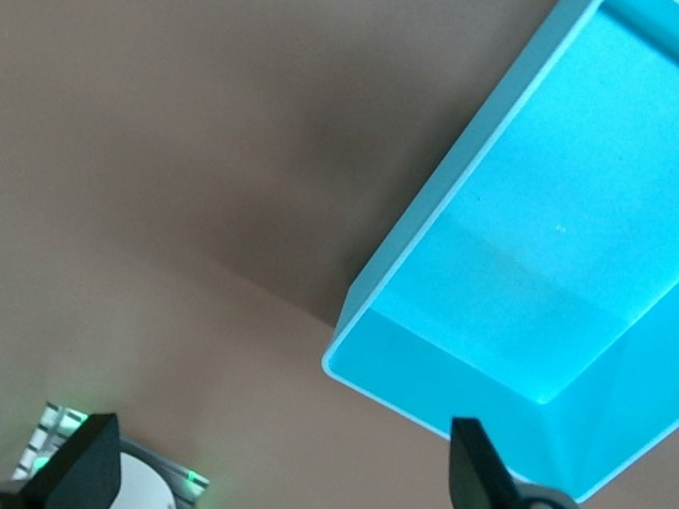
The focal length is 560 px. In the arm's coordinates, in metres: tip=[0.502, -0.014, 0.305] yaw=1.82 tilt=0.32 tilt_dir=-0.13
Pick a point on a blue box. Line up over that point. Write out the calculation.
Blue box: pixel (577, 282)
Where the gripper would land: (356, 144)
Offset right in the picture ≈ 0.187 m
Offset up in the picture ≈ -0.115 m
Picture right, in the arm's axes = (cos(yaw), sin(yaw)) = (cos(1.82), sin(1.82)) = (-0.247, 0.969)
Picture up, in the arm's axes = (-sin(yaw), cos(yaw)) = (-0.969, -0.247)
Move = offset right × picture right + offset up × picture up = 0.187 × (-0.247, 0.969) + (-0.115) × (-0.969, -0.247) = (0.065, 0.210) m
New position = tip + move = (0.502, -0.014) + (0.065, 0.210) = (0.567, 0.196) m
Distance to move = √(0.065² + 0.210²) = 0.220 m
Lined up to begin with (within 0.02 m)? 0.220 ≥ 0.02, so no
